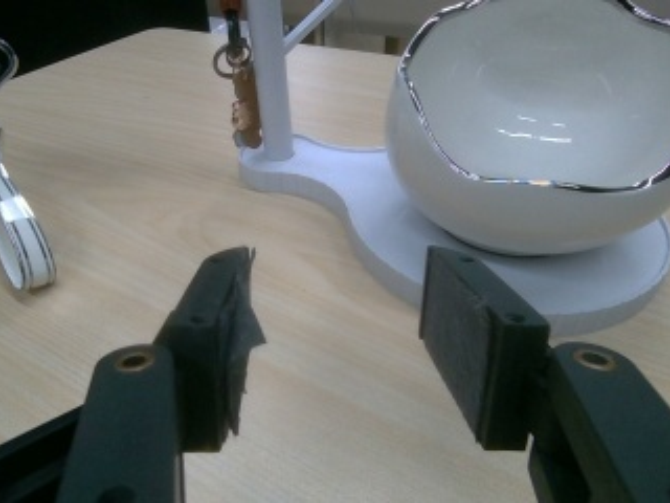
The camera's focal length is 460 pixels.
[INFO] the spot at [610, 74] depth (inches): 9
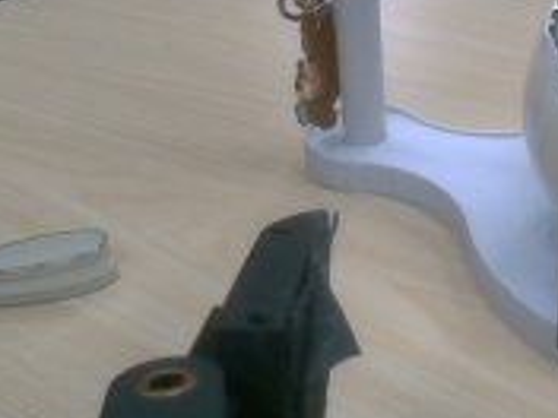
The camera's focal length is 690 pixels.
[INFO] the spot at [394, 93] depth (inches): 15
